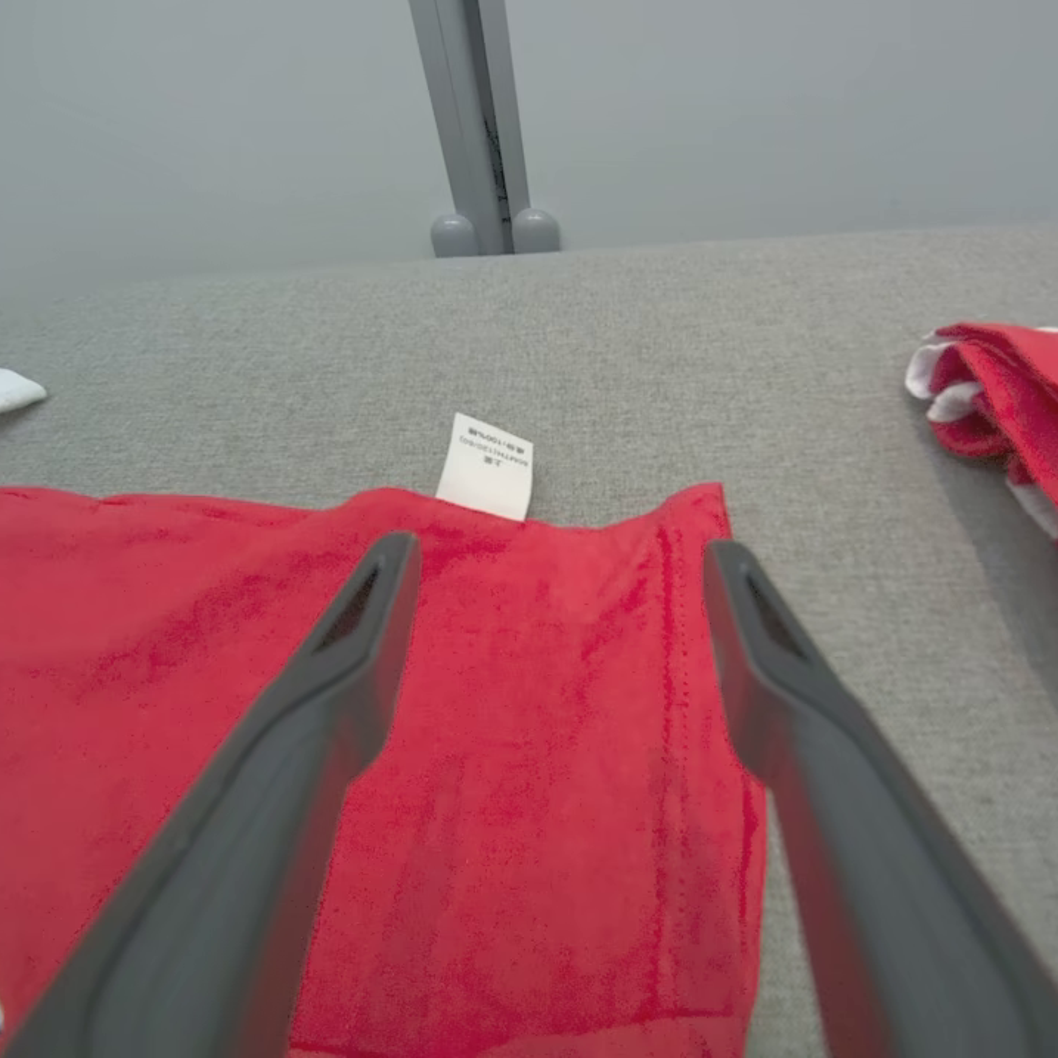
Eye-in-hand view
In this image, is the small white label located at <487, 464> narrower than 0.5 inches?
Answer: No.
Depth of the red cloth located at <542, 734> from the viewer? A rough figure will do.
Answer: 6 inches.
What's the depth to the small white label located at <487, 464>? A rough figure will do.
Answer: 8 inches.
